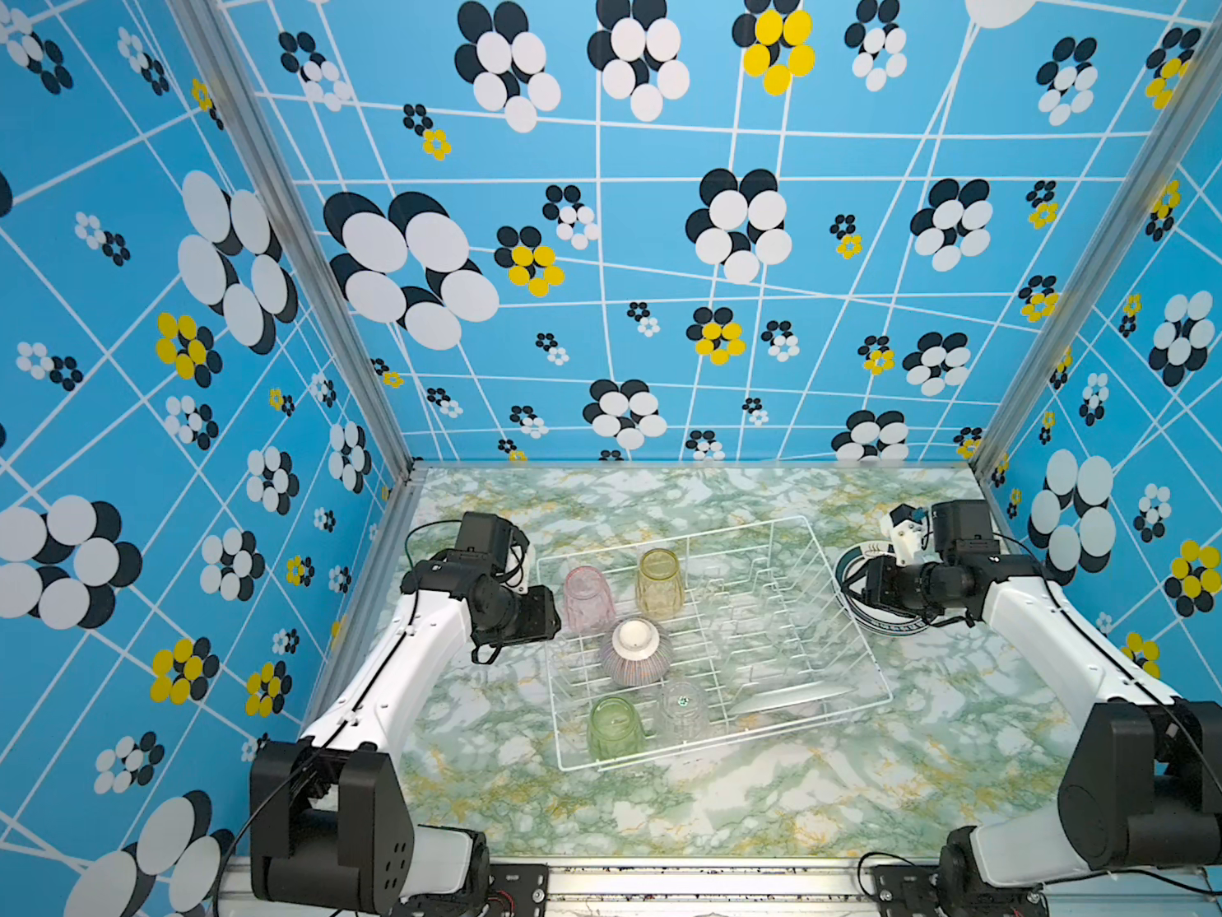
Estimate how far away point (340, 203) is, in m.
0.874
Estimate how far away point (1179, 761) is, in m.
0.468
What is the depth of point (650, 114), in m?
0.798
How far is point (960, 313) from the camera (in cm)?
101.0
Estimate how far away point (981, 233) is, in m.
0.902
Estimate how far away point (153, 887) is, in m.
0.671
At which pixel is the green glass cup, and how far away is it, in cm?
(614, 725), 78.7 cm
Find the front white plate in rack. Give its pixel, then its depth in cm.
(788, 697), 76.2 cm
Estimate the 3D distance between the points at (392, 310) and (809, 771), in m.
0.966
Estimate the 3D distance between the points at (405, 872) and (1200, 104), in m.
1.196
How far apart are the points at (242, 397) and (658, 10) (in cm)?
71.6
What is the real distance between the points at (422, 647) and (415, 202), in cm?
68.4
